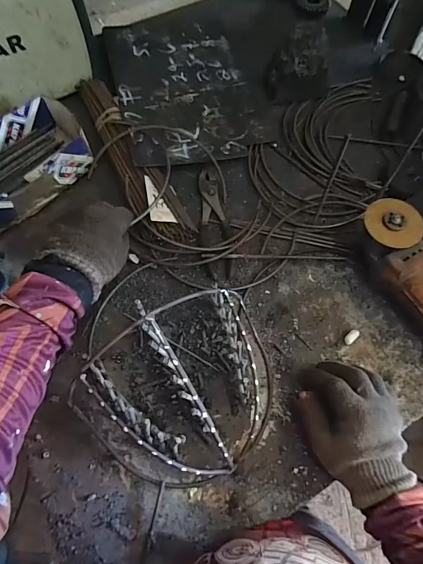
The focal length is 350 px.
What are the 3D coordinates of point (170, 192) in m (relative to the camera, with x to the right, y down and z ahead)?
(-0.066, -0.142, 0.557)

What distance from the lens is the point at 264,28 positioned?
739 millimetres

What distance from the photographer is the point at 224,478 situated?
40.8 centimetres

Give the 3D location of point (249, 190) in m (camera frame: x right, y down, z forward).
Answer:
(0.064, -0.154, 0.590)

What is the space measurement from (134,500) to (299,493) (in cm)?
18.8

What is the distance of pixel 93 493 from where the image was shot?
0.394 metres

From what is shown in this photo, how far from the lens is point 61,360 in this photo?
0.459m

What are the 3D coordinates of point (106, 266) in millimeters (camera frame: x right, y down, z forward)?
(-124, -19, 415)

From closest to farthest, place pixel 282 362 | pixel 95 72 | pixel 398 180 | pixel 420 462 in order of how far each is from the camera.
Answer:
pixel 282 362 → pixel 398 180 → pixel 95 72 → pixel 420 462

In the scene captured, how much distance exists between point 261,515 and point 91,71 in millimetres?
747

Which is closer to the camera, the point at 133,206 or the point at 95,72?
the point at 133,206

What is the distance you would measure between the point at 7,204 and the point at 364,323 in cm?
54.3

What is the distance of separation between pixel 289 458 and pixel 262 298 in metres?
0.209

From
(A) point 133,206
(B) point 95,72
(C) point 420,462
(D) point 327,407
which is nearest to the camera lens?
(D) point 327,407

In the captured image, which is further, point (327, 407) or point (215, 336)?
point (215, 336)

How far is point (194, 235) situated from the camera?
0.551 meters

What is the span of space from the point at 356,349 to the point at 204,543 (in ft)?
0.974

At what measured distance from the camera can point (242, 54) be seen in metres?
0.712

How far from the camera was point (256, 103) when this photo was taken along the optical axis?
2.155ft

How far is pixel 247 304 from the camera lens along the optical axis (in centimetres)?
50.4

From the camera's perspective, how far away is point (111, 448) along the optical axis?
41.7 centimetres

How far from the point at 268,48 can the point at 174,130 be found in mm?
303

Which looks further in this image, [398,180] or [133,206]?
[398,180]
